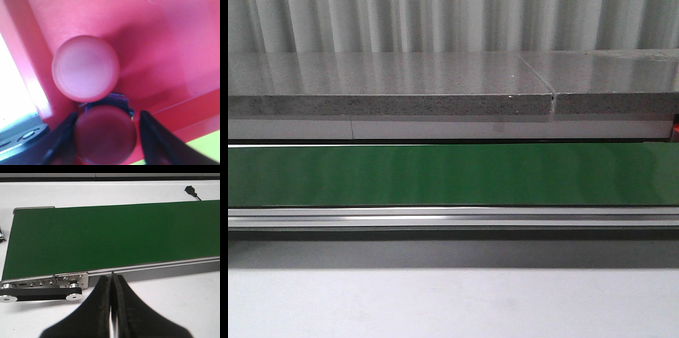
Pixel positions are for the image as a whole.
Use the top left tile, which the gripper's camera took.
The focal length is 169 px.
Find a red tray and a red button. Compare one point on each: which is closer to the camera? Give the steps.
Red tray: pixel (165, 44), depth ≈ 17.1 cm
Red button: pixel (86, 68), depth ≈ 9.5 cm
Comparison: 9.5 < 17.1
Closer: red button
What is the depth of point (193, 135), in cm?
15.1
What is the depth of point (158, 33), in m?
0.170
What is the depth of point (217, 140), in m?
0.185
